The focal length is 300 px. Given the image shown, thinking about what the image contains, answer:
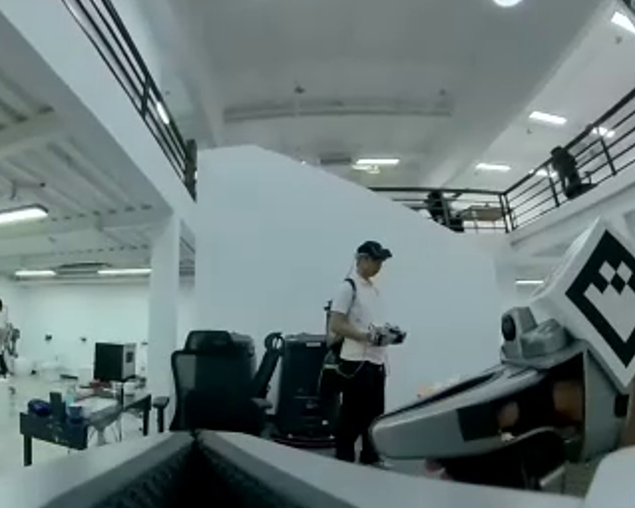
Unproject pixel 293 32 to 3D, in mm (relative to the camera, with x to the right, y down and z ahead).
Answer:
(-133, -3715, 4684)

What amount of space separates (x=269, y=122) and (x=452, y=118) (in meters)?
4.34

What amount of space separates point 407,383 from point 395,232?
73.30 inches

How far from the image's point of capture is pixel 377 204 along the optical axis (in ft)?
13.78

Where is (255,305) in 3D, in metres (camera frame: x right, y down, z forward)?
(-0.716, 0.621, 3.551)

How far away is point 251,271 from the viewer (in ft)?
12.03

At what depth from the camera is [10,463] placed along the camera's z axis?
142.6cm

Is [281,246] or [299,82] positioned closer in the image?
[281,246]

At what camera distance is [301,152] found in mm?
8215

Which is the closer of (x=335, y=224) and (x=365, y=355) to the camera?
(x=365, y=355)

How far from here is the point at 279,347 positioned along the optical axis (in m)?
2.40

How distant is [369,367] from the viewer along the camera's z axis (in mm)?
2412

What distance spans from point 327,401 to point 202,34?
18.319 ft

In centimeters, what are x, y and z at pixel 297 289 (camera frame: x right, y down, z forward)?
(-22.8, 42.9, 368.4)

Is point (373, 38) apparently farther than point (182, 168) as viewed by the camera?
Yes

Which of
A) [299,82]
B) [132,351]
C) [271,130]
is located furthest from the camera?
[271,130]

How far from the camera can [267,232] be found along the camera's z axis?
384.9cm

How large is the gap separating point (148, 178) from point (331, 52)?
4.62 metres

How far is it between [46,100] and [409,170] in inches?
375.77

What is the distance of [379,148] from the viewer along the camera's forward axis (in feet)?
27.50

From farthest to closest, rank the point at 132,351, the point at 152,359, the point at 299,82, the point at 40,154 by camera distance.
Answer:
the point at 299,82 > the point at 132,351 > the point at 152,359 > the point at 40,154

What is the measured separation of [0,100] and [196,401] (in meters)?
2.47

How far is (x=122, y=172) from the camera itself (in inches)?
78.27
